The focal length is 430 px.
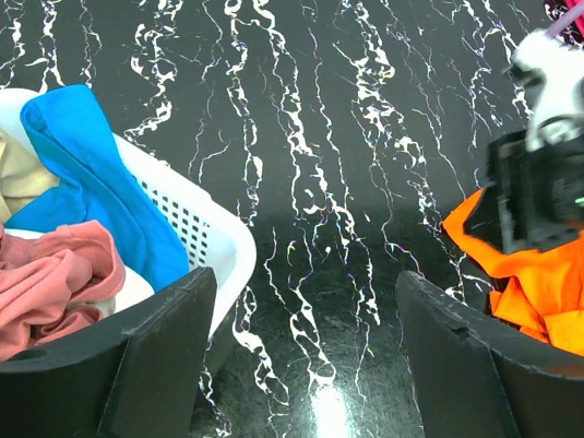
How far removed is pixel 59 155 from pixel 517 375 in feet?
1.232

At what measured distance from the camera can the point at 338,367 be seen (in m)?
0.395

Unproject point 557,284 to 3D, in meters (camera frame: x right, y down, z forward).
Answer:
(0.272, 0.067, 0.420)

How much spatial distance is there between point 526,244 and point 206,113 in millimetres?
359

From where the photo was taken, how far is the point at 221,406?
1.215 ft

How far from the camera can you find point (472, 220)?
398 millimetres

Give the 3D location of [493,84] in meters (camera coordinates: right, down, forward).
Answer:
(0.274, -0.183, 0.567)

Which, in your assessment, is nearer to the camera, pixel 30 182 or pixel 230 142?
pixel 30 182

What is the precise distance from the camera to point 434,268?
447 mm

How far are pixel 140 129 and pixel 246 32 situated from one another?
0.637 ft

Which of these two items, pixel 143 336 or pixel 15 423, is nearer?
pixel 15 423

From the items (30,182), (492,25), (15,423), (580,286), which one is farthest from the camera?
(492,25)

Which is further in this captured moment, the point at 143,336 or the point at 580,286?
the point at 580,286

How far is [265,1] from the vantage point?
0.580m

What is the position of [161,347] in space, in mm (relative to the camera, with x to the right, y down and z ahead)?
(-31, 30, 100)

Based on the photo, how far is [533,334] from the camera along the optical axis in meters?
0.418

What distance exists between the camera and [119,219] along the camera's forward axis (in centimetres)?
37.5

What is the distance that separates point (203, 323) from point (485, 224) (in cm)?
32.2

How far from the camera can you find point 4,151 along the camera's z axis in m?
0.356

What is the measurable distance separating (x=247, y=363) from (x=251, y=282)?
0.076 m

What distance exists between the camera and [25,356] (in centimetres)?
7.7

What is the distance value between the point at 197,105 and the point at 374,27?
274 millimetres

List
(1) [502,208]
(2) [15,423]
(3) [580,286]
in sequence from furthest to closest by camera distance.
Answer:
(3) [580,286]
(1) [502,208]
(2) [15,423]
